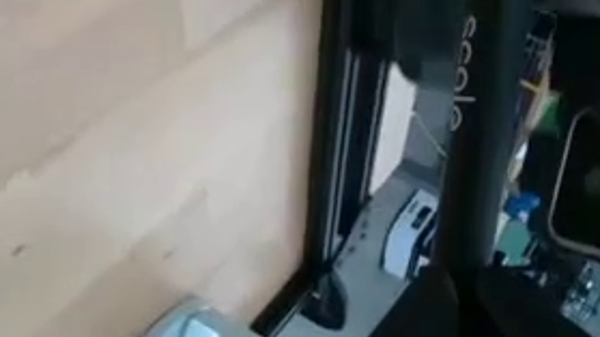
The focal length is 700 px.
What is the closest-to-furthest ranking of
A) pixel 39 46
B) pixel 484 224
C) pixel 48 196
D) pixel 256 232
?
1. pixel 484 224
2. pixel 39 46
3. pixel 48 196
4. pixel 256 232

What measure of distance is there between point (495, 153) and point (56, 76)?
0.712ft

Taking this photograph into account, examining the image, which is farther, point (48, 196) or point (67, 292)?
point (67, 292)

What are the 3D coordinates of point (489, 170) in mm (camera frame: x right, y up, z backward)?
(28, 0, -99)

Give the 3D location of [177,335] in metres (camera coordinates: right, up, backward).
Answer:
(-0.077, -0.107, -0.454)

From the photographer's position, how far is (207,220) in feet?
1.44

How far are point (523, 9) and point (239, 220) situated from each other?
39.7 cm

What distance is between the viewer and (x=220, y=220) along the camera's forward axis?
0.46 meters

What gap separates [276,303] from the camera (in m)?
0.62

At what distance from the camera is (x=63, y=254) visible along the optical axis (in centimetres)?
33.2

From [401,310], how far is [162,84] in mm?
267

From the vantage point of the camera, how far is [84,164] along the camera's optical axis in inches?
12.40

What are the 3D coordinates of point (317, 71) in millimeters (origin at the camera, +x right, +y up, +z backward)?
(13, 66, -480)

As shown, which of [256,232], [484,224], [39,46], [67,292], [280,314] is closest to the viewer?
[484,224]

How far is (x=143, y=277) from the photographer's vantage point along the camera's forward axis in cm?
40.6

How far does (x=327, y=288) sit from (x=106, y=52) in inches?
15.33

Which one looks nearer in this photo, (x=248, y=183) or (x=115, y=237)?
(x=115, y=237)

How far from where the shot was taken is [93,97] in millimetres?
300

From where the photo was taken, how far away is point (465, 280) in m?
0.10

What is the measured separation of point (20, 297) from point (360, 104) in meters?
0.28

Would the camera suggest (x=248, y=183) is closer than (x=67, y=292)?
No

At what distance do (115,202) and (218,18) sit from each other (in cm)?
10.3

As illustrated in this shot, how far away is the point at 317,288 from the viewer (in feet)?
2.06
